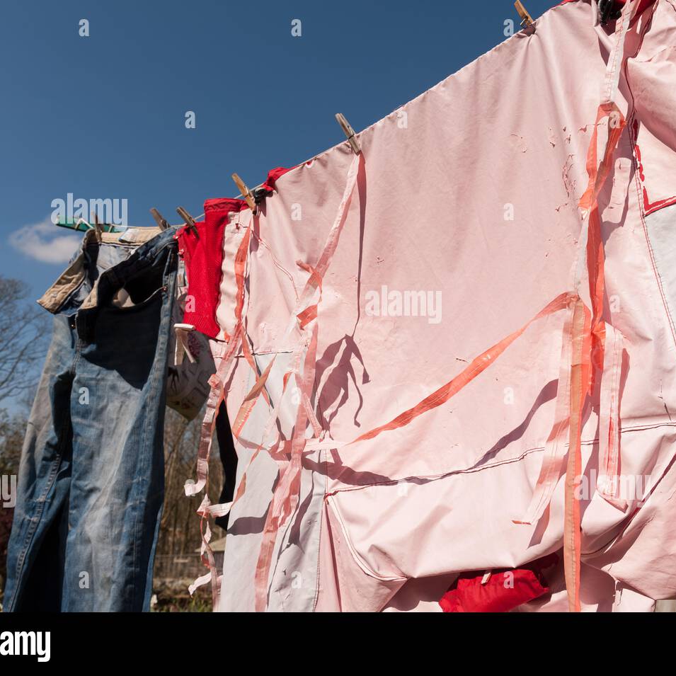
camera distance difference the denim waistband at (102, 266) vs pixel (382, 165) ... 0.40 m
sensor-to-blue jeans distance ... 1.69 m
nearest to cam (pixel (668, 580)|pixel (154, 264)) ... pixel (668, 580)
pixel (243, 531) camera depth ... 1.45 m
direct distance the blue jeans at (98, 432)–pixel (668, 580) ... 1.26 m
